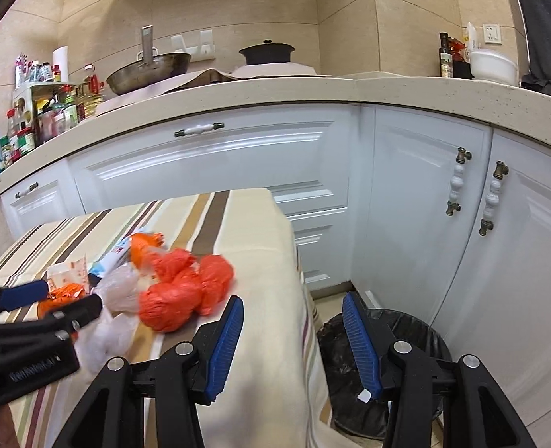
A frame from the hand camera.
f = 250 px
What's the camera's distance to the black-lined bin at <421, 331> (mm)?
Around 387 mm.

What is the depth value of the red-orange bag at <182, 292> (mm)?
I'd say 172 mm.

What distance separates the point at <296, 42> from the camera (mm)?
Looks like 923 mm.

